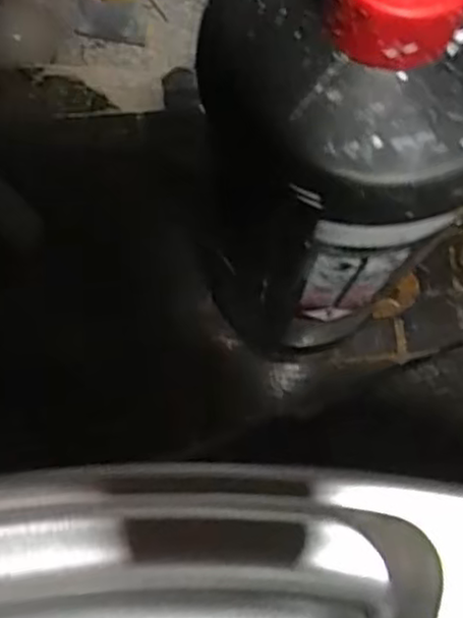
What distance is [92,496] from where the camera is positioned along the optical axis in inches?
4.91

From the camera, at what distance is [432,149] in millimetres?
152

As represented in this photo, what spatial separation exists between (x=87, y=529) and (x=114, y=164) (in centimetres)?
29.6

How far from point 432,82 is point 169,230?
10.34 inches

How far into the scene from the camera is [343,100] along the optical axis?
15.2cm

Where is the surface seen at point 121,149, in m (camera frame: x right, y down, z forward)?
(-0.060, -0.087, 0.398)

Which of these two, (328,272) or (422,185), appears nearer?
(422,185)

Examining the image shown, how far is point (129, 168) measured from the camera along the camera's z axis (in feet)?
1.304

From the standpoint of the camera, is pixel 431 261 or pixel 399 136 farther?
pixel 431 261

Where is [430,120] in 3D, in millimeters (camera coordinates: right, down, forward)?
(41, -39, 152)

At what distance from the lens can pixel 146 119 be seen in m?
0.404

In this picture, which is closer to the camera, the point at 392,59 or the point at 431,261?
the point at 392,59

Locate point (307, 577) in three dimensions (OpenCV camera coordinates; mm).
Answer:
(13, 47, 132)

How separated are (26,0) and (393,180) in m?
0.554

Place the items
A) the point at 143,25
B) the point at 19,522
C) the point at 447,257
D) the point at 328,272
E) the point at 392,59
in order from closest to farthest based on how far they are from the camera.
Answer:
the point at 19,522 < the point at 392,59 < the point at 328,272 < the point at 447,257 < the point at 143,25

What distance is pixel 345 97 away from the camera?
152 millimetres

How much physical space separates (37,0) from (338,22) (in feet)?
1.769

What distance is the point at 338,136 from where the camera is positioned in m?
0.152

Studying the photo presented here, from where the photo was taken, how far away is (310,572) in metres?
0.131

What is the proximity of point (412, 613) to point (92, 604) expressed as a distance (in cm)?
6.2

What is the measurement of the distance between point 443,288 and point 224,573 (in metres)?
0.284

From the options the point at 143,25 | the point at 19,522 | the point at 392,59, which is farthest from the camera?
the point at 143,25

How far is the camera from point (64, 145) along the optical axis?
0.401 meters
